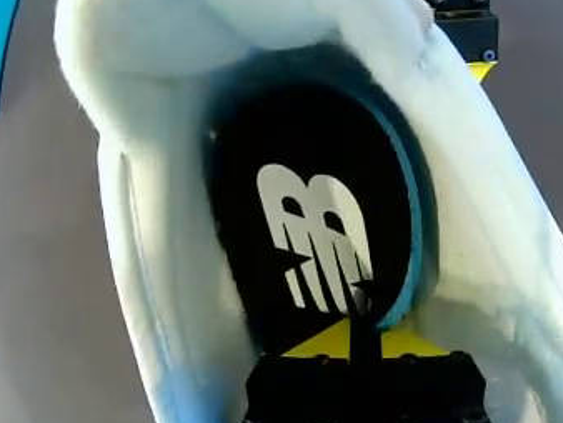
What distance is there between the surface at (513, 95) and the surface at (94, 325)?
roughly 23.8 centimeters

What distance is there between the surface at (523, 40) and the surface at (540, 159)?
roughly 6.0 centimeters

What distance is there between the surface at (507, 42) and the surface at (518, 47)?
roughly 0.6 centimeters

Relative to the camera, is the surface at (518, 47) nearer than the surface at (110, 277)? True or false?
true

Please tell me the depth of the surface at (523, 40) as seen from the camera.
roughly 12.3 centimeters

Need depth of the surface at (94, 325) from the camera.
roughly 16.6 centimeters

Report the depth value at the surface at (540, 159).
roughly 12.1 centimeters

